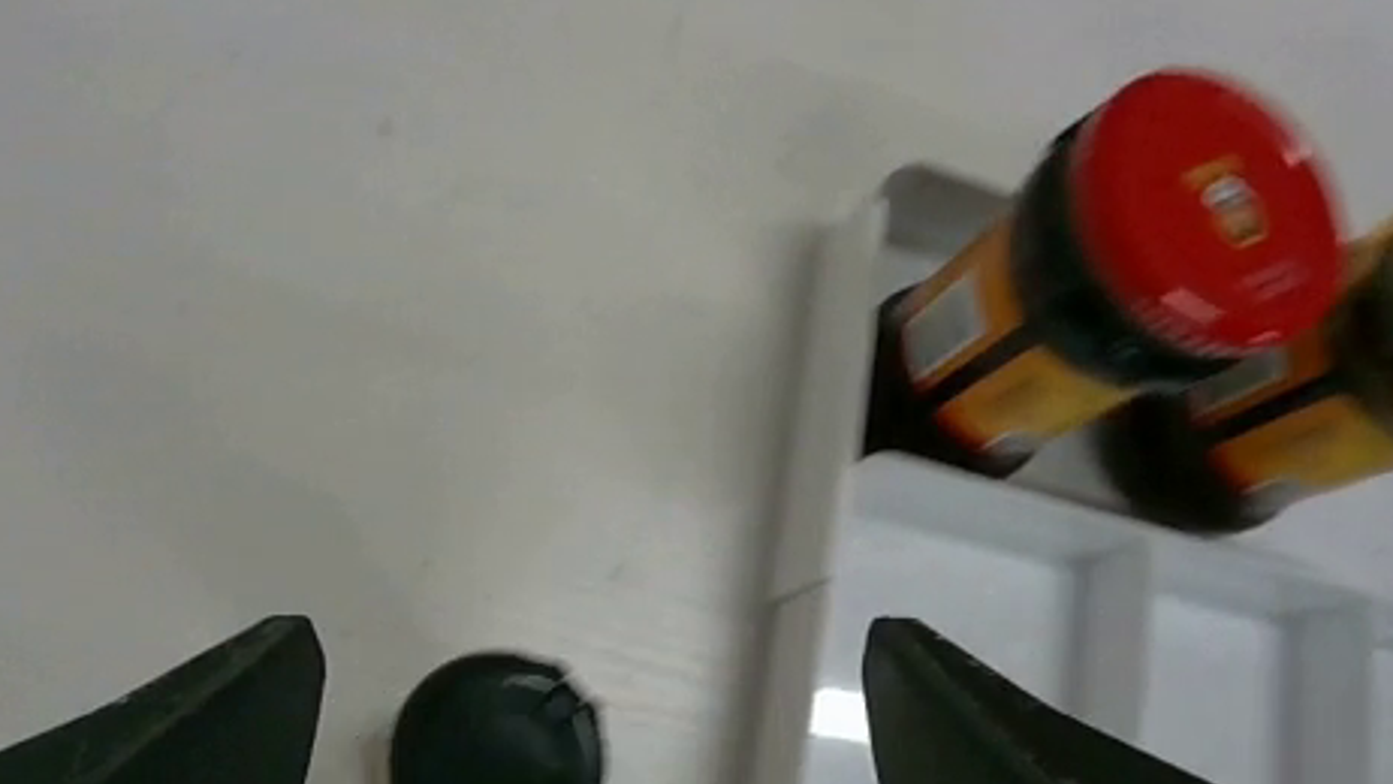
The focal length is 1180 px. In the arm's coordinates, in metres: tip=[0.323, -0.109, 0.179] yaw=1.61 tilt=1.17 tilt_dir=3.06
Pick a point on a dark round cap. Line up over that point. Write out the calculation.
Dark round cap: at (499, 740)
Where the gripper would land: (495, 708)
Offset right in the picture ≈ 0.001 m
Offset up in the picture ≈ -0.005 m
Picture right, in the arm's axes = (cos(yaw), sin(yaw)) = (cos(1.61), sin(1.61)) = (-0.039, 0.999)
Picture up, in the arm's axes = (-sin(yaw), cos(yaw)) = (-0.999, -0.039)
Move = offset right * picture right + offset up * picture up = 0.001 * (-0.039, 0.999) + (-0.005) * (-0.999, -0.039) = (0.005, 0.001) m
Goal = tip + move = (0.323, -0.109) + (0.005, 0.001) = (0.328, -0.108) m
Distance to move = sqrt(0.005^2 + 0.001^2) = 0.005 m
Lined up already (within 0.02 m)? 0.005 < 0.02, so yes
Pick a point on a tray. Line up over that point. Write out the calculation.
Tray: at (1367, 664)
Where the gripper would land: (495, 708)
Offset right in the picture ≈ 0.281 m
Offset up in the picture ≈ 0.027 m
Picture right, in the arm's axes = (cos(yaw), sin(yaw)) = (cos(1.61), sin(1.61)) = (-0.039, 0.999)
Picture up, in the arm's axes = (-sin(yaw), cos(yaw)) = (-0.999, -0.039)
Move = offset right * picture right + offset up * picture up = 0.281 * (-0.039, 0.999) + 0.027 * (-0.999, -0.039) = (-0.038, 0.280) m
Goal = tip + move = (0.323, -0.109) + (-0.038, 0.280) = (0.285, 0.171) m
Distance to move = sqrt((-0.038)^2 + 0.280^2) = 0.283 m
Lined up already (within 0.02 m)? 0.283 >= 0.02, so no
